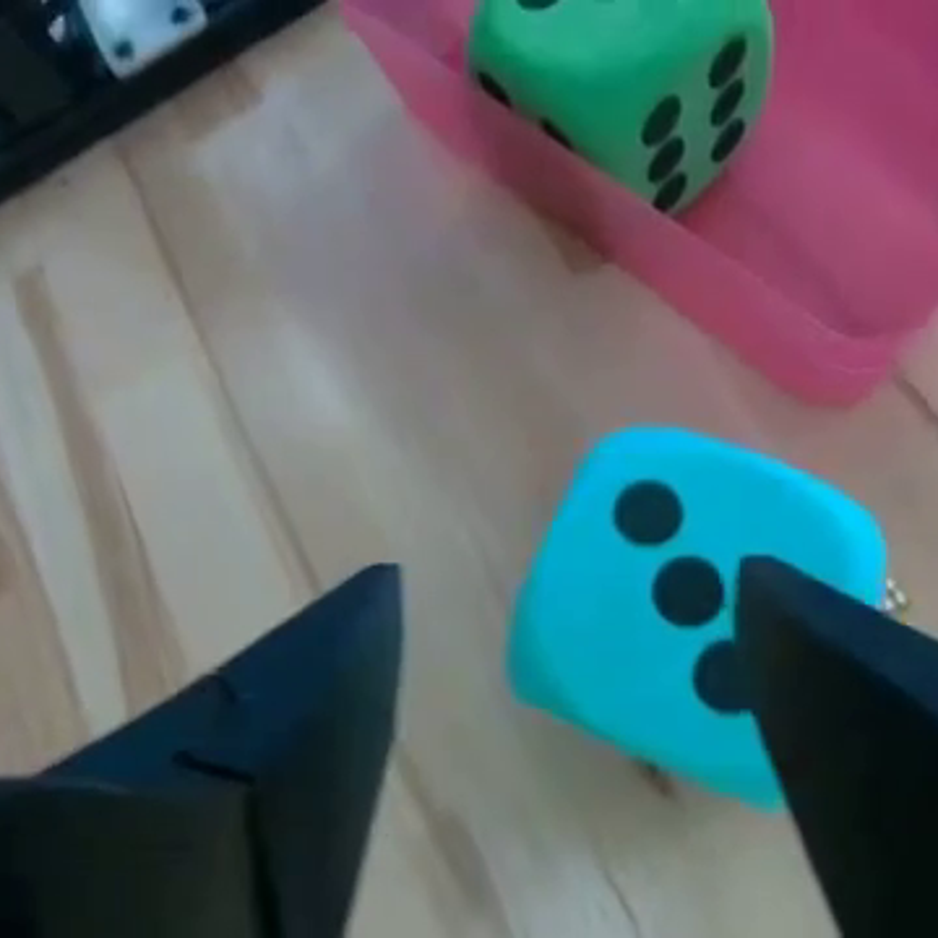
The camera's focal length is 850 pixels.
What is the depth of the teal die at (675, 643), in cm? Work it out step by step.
Actual span ≈ 7.9 cm
Edge pixels: (623, 748), (769, 457)
Apparent span = √((769 - 623)² + (748 - 457)²) = 326 px
Depth = focal length · actual span / apparent span = 850 · 7.9 / 326 = 20.6 cm
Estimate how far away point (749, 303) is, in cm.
25.3
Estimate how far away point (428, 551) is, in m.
0.305
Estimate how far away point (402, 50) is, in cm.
31.2
